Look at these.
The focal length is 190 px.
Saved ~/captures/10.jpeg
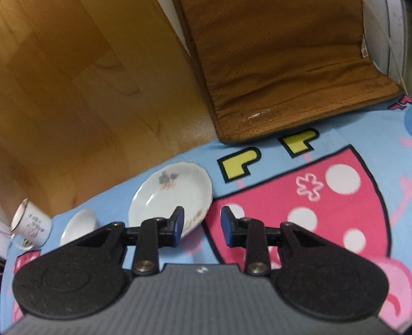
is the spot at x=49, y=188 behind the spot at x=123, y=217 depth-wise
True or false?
true
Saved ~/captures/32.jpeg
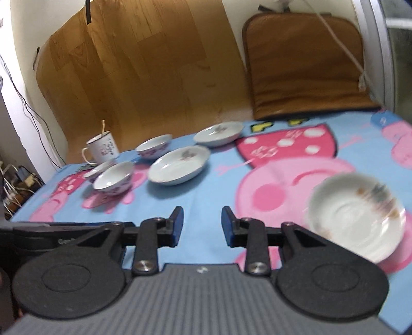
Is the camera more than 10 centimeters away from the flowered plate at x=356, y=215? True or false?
true
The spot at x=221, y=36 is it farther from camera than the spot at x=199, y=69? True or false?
false
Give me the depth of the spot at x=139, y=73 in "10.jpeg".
25.8 centimeters or so.
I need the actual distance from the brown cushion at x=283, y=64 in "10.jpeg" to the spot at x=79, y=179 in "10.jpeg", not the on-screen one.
Somewhere around 44.6 centimeters.
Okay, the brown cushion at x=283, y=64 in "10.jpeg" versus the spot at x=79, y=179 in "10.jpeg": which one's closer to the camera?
I'd say the brown cushion at x=283, y=64 in "10.jpeg".
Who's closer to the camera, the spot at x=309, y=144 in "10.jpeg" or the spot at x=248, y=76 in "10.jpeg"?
The spot at x=309, y=144 in "10.jpeg" is nearer the lens.
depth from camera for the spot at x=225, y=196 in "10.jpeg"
Looks like 21.7 centimeters.
